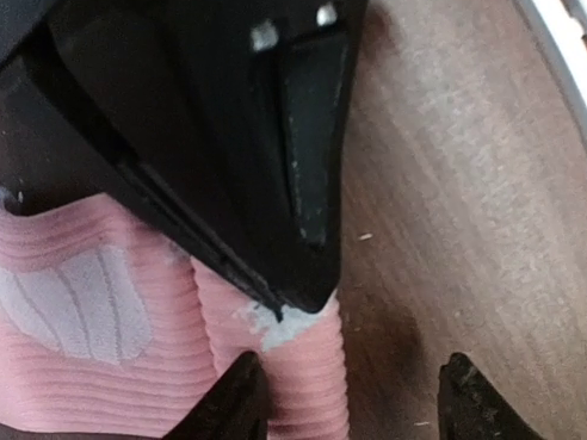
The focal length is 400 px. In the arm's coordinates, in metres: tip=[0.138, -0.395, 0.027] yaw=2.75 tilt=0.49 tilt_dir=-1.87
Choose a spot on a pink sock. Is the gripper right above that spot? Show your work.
Pink sock: pixel (94, 329)
Where the gripper would land: (355, 348)
Error right in the image: about -0.081 m
Error up in the image: about 0.001 m
Image right, in the arm's axes = (cos(yaw), sin(yaw)) = (cos(2.75), sin(2.75)) = (-0.924, 0.382)
Image up, in the arm's axes = (-sin(yaw), cos(yaw)) = (-0.382, -0.924)
Move = error right * image right + error up * image up = -0.081 * (-0.924, 0.382) + 0.001 * (-0.382, -0.924) = (0.074, -0.032) m
Target = tip + move = (0.138, -0.395) + (0.074, -0.032) = (0.212, -0.427) m
Distance to move = sqrt(0.074^2 + (-0.032)^2) = 0.081 m
Lined up (within 0.02 m)? 0.081 >= 0.02, so no
